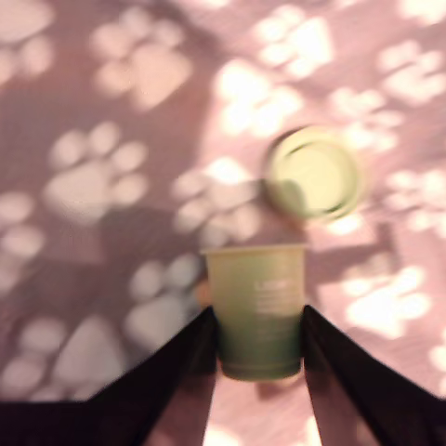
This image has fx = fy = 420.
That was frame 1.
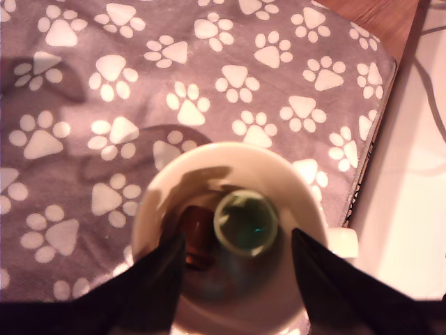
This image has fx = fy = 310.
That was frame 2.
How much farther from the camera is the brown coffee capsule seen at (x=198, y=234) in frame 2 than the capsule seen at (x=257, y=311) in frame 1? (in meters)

0.06 meters

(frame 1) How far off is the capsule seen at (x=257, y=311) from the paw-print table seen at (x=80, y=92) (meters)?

0.10 meters

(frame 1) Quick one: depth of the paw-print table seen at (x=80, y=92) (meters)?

0.14 meters

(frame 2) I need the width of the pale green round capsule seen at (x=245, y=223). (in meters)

0.04 meters

